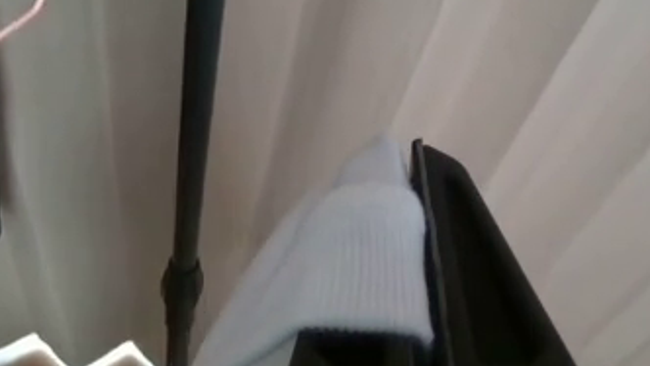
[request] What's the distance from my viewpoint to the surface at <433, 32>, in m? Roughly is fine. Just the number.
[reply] 0.67
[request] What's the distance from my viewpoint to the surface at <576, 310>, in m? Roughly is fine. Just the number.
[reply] 1.08
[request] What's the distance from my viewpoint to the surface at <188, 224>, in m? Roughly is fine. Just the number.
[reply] 0.45
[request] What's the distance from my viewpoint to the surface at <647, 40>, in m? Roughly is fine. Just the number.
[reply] 0.65
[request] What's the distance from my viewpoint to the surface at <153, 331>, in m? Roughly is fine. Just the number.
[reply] 1.22
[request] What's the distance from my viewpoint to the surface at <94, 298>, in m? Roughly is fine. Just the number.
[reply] 1.12
